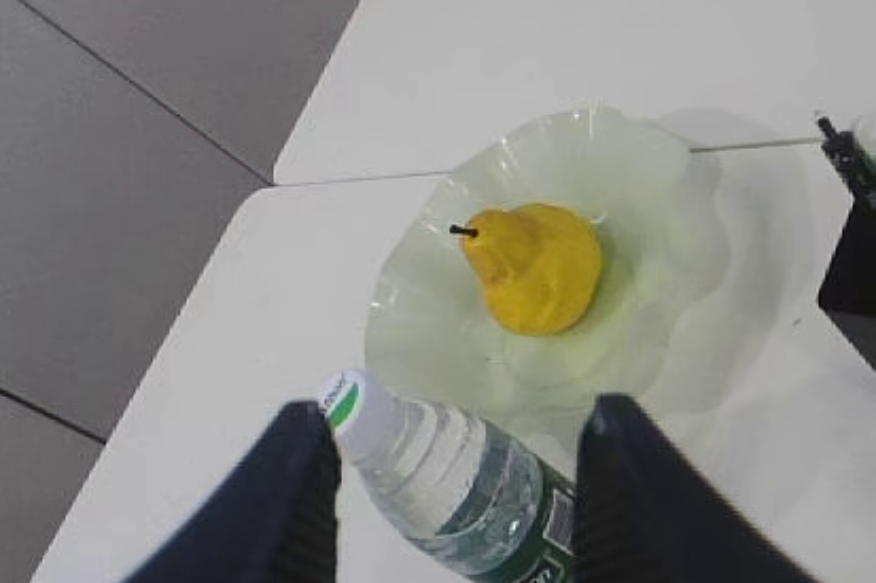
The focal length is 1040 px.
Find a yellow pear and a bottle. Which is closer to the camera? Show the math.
Yellow pear: at (533, 255), depth ≈ 55.5 cm
Bottle: at (463, 492), depth ≈ 40.5 cm
Comparison: 40.5 < 55.5
Closer to the camera: bottle
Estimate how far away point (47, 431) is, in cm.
129.4
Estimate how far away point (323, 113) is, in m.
0.96
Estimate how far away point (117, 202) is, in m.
1.37
